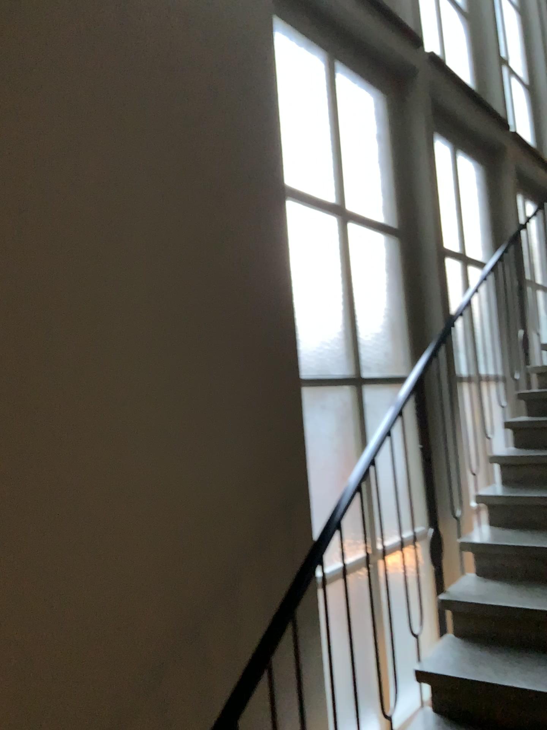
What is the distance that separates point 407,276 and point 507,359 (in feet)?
2.95

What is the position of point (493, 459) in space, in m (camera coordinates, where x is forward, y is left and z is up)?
(3.33, -1.20, -0.55)

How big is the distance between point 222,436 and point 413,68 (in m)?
2.91

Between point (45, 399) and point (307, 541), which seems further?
point (307, 541)

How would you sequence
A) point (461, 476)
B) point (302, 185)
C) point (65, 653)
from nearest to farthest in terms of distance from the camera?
point (65, 653)
point (302, 185)
point (461, 476)

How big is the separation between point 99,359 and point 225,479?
59 centimetres

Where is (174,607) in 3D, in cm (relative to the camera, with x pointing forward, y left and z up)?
(172, 28, -70)

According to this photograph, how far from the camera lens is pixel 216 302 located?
6.60 feet

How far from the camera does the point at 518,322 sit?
4102mm

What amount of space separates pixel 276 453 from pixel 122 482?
2.24 feet

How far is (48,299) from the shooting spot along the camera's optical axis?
1.52 metres

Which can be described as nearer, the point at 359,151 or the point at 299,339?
the point at 299,339

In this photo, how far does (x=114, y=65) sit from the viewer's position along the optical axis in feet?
5.81

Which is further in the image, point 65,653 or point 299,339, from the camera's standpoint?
point 299,339

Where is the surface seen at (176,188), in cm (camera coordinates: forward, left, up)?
(191, 30, 53)

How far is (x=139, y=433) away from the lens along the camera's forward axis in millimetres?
1701

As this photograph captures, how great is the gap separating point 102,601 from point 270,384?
932 millimetres

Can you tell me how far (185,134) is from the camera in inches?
77.6

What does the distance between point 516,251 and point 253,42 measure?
104 inches

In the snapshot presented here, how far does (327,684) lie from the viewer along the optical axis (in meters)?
1.79

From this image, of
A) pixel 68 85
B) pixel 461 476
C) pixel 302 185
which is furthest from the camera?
pixel 461 476

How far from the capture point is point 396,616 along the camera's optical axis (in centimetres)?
317

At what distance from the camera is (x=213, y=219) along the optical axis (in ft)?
6.68
